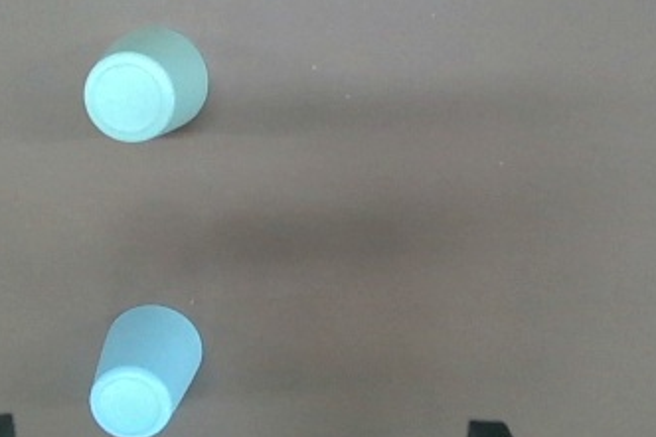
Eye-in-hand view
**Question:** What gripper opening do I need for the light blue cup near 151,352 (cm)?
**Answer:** about 6.4 cm

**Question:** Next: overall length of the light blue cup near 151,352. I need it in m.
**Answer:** about 0.102 m

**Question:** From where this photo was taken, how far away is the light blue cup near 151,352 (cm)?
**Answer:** about 53.1 cm

